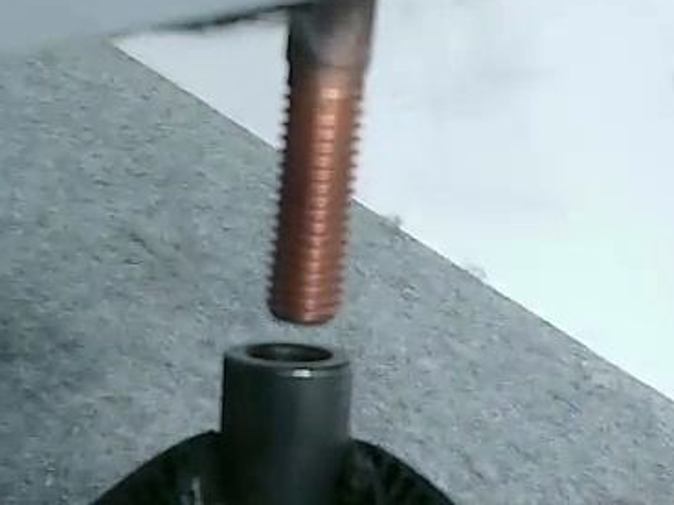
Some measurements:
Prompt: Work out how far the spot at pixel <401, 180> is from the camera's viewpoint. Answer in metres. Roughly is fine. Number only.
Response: 0.53

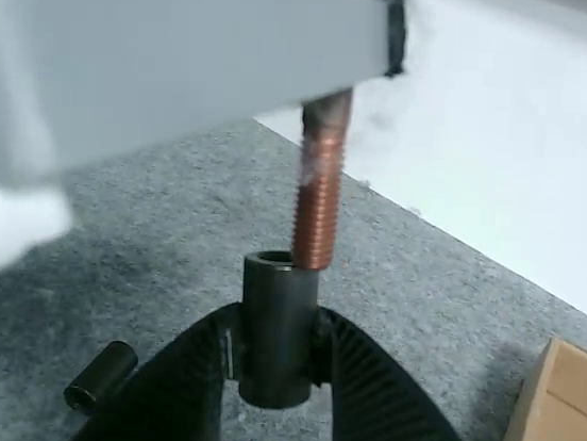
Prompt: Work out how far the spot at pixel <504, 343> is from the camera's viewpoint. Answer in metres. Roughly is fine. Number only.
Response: 0.37

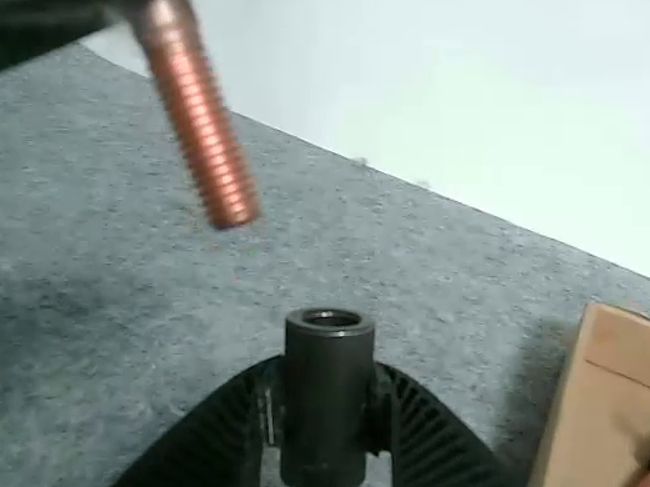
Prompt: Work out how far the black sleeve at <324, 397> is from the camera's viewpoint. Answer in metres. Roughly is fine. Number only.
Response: 0.11

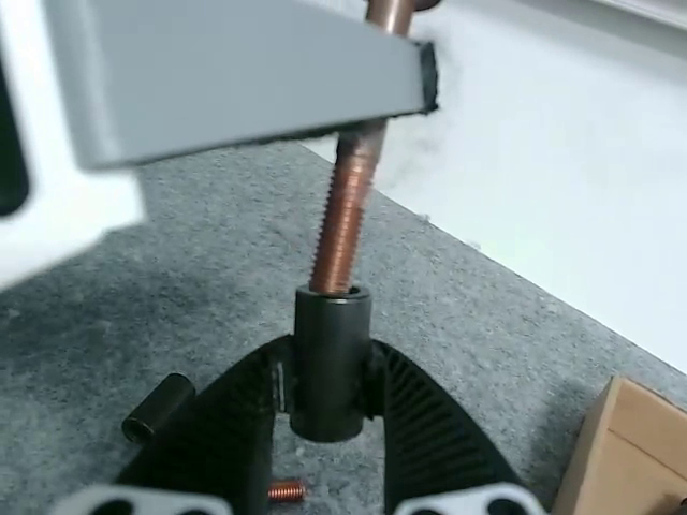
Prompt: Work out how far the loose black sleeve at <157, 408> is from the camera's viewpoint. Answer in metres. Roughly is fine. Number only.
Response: 0.23

